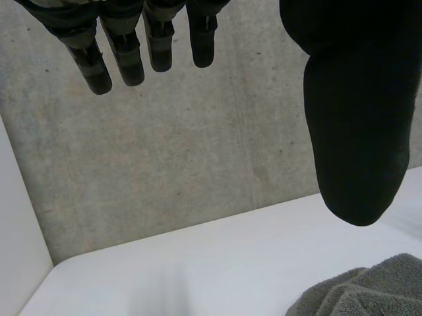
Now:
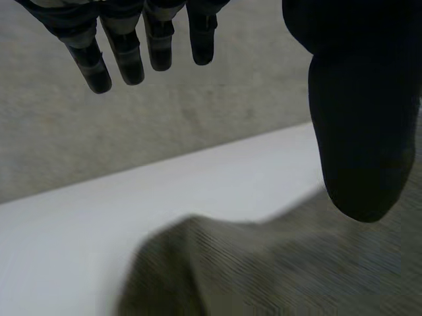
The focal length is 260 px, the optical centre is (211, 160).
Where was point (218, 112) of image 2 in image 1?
[288, 169]
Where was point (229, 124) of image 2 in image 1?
[298, 180]
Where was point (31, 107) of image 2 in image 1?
[126, 168]
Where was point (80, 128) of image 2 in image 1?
[163, 185]
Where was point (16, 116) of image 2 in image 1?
[114, 176]
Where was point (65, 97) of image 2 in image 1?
[153, 159]
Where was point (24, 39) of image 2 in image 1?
[126, 113]
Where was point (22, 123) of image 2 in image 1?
[118, 182]
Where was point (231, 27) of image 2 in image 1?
[302, 90]
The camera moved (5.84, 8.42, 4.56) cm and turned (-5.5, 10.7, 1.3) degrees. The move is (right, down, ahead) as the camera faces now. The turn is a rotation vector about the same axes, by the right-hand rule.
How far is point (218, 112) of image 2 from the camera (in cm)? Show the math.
Match in image 1: (288, 169)
Lens distortion: small
Corrected for the turn = (288, 169) rotated by (5.5, -10.7, -1.3) degrees = (237, 143)
Parallax in y = 143 - 112 = 31 px
Pixels from centre = 143 - 160 = -17 px
Depth = (focal length * move down - pixels from centre * move ahead) / parallax = (260 * 8.42 - (-17) * 4.56) / 31 = (2189.2 - (-77.52)) / 31 = 2266.72 / 31 = 73.1 cm
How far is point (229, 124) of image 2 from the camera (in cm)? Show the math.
Match in image 1: (298, 180)
Lens distortion: small
Corrected for the turn = (298, 180) rotated by (5.5, -10.7, -1.3) degrees = (247, 153)
Parallax in y = 153 - 124 = 29 px
Pixels from centre = 153 - 160 = -7 px
Depth = (focal length * move down - pixels from centre * move ahead) / parallax = (260 * 8.42 - (-7) * 4.56) / 29 = (2189.2 - (-31.92)) / 29 = 2221.12 / 29 = 76.6 cm
